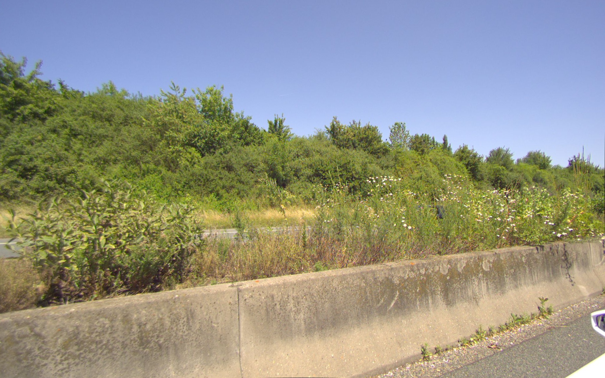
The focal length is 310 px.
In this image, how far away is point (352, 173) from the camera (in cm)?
3030

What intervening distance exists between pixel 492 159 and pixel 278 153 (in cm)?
4241

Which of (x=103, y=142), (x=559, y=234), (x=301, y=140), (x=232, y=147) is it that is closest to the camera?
(x=559, y=234)

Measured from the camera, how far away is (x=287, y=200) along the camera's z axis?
26807mm

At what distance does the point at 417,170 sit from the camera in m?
36.7

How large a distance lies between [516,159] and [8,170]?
77126 mm

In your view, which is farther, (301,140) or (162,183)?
(301,140)

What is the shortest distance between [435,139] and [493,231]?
55.4 meters

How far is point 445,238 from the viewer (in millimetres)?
3831

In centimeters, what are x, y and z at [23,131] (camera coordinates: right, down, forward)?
(-1762, -359, 1940)

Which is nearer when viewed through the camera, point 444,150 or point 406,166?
point 406,166

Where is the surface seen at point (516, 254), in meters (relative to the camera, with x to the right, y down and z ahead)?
(2.77, 0.80, 4.05)

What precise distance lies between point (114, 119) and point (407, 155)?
3206 centimetres

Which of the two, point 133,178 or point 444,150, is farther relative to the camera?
point 444,150

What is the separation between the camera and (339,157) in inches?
1187

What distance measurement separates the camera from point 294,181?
94.8 ft

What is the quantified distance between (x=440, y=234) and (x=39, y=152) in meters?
24.1

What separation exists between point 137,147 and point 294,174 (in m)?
13.4

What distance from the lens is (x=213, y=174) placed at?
2466 cm

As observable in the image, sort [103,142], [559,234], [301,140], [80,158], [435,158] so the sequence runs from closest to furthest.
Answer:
[559,234] → [80,158] → [103,142] → [301,140] → [435,158]

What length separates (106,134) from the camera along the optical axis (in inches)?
926

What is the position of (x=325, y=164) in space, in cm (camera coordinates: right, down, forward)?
(202, -252, 3008)

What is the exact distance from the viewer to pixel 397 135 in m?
56.8
